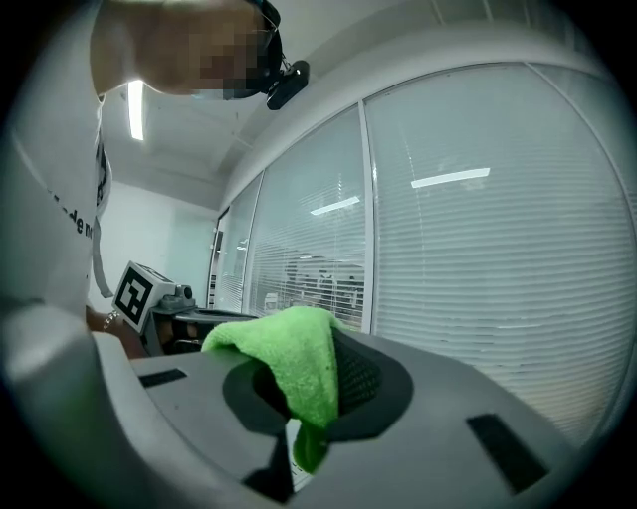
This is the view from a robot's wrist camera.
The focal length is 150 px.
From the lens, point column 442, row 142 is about 0.379 meters away.
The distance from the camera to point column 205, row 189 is 2.465 meters.
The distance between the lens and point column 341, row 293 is 0.583 meters.
